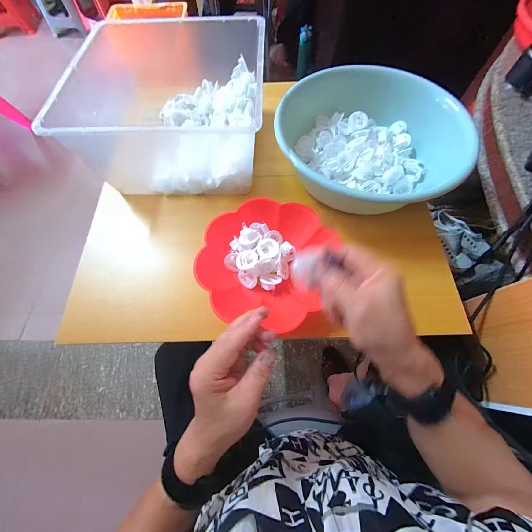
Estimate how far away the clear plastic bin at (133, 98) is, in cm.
43.1
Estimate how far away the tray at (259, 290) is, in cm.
36.1
